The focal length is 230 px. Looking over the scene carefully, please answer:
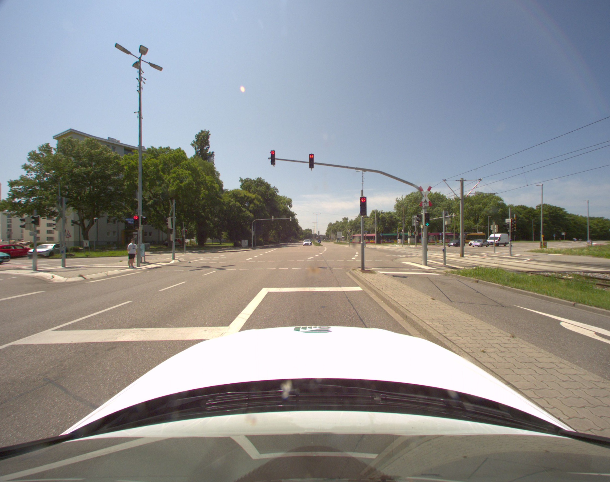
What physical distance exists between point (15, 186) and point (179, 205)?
21.4 metres

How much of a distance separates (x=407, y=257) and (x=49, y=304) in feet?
66.9

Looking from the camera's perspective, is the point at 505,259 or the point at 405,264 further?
the point at 505,259

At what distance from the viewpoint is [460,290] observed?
6.83 meters

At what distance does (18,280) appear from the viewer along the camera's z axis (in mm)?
10000

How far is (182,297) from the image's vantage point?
6.18 m

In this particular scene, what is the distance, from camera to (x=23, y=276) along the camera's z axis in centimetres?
1154

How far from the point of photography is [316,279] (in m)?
8.42

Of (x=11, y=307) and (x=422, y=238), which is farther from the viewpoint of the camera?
(x=422, y=238)

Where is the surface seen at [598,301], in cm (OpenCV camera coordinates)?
(675, 142, 533)

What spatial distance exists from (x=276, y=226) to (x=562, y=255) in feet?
203

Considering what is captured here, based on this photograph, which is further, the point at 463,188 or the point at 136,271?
the point at 463,188

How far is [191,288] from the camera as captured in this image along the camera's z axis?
24.2ft

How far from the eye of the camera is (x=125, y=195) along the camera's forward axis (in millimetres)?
37940

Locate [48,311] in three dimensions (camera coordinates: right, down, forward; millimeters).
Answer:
(-6015, 1624, 5262)

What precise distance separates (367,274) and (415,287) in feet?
6.94

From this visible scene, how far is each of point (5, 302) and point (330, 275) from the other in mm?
9674

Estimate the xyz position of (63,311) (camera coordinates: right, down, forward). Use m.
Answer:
(-5.66, 1.63, 5.25)

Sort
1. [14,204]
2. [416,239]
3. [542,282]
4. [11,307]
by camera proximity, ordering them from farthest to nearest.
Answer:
[416,239], [14,204], [542,282], [11,307]

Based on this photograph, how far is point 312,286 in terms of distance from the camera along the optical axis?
726cm

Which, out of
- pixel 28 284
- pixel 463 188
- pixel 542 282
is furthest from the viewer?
pixel 463 188

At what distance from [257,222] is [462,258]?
128 feet

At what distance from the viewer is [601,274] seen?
10.8m
